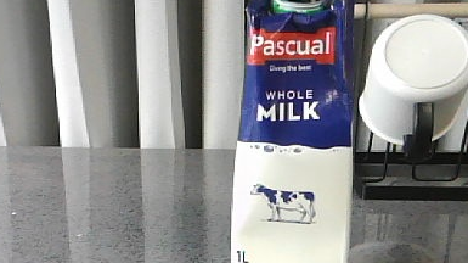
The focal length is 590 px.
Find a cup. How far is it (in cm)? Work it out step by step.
Location: (423, 61)
Edge pixels: (391, 141), (441, 17)
Apparent size = sqrt((441 - 391)^2 + (141 - 17)^2) = 134 px
Physical size ≈ 11.7 cm
Distance = focal length * physical size / apparent size = 590 * 11.7 / 134 = 51.5 cm
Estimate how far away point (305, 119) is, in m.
0.347
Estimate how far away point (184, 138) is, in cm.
80.4
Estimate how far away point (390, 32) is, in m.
0.532
